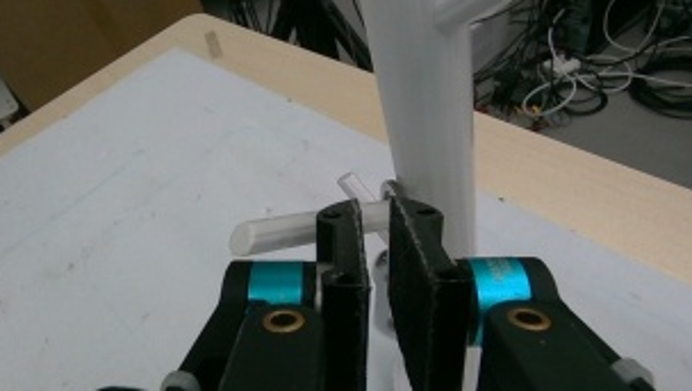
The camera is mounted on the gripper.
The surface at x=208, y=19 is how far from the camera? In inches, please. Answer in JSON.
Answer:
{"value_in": 23.3}
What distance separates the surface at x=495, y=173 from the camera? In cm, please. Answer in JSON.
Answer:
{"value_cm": 33.5}
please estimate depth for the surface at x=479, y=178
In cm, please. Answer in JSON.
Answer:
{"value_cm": 33.4}
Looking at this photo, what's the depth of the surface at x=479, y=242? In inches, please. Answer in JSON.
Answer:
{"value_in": 11.0}
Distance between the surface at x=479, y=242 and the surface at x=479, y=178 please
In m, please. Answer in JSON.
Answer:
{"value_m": 0.067}
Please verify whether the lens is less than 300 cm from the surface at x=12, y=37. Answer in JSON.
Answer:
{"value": true}
